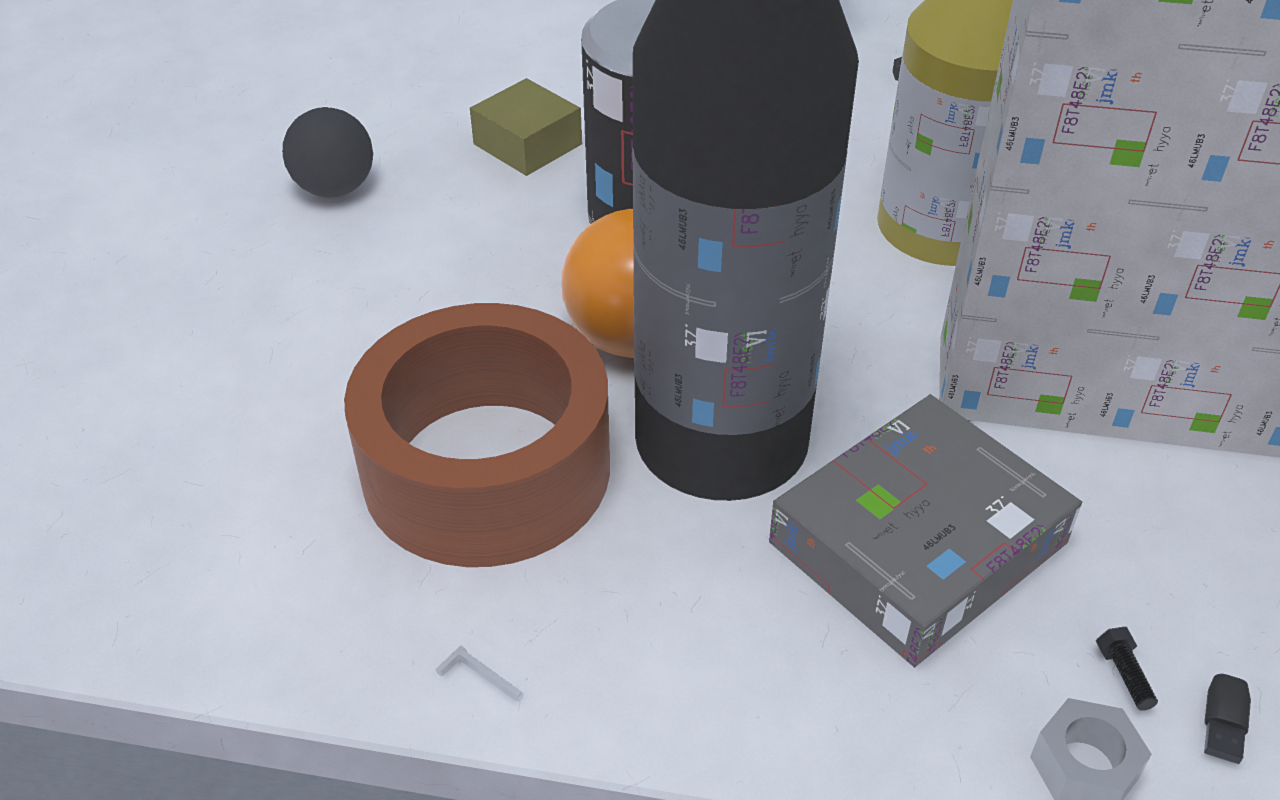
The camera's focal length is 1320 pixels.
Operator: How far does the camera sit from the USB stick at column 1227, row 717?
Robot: 464 millimeters
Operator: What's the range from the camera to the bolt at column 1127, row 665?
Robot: 479 millimeters
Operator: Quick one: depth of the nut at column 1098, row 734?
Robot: 460 millimeters
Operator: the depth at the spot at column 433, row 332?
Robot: 550 millimeters
